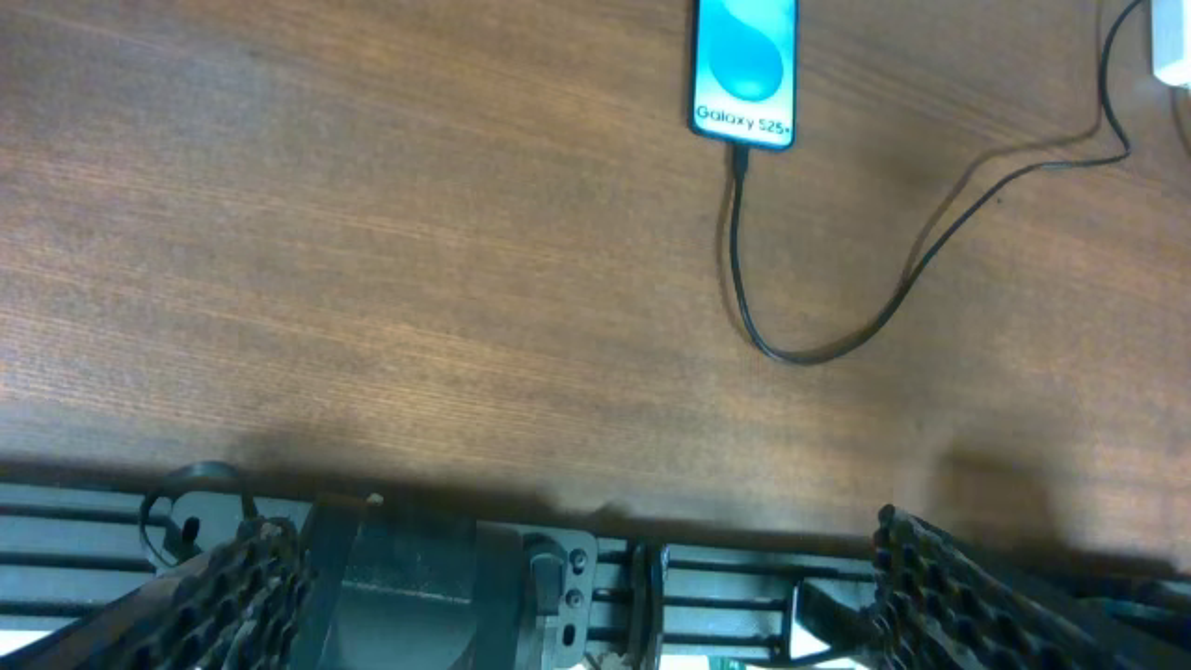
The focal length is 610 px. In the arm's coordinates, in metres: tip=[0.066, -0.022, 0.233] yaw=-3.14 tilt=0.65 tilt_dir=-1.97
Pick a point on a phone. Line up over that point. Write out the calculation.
Phone: at (758, 71)
Spot straight below the gripper: (465, 456)
Gap right in the image ≈ 0.182 m
Gap up in the image ≈ 0.254 m
Image right, in the arm's axes = (cos(yaw), sin(yaw)) = (cos(-3.14), sin(-3.14)) = (-1.000, -0.002)
Image up, in the arm's axes = (-sin(yaw), cos(yaw)) = (0.002, -1.000)
Move = gap right × image right + gap up × image up = 0.182 × (-1.000, -0.002) + 0.254 × (0.002, -1.000) = (-0.181, -0.254) m
New position = tip + move = (0.066, -0.022) + (-0.181, -0.254) = (-0.115, -0.276) m
Distance to move = √((-0.181)² + (-0.254)²) = 0.312 m
Lined up before the move (within 0.02 m)? 0.312 ≥ 0.02, so no
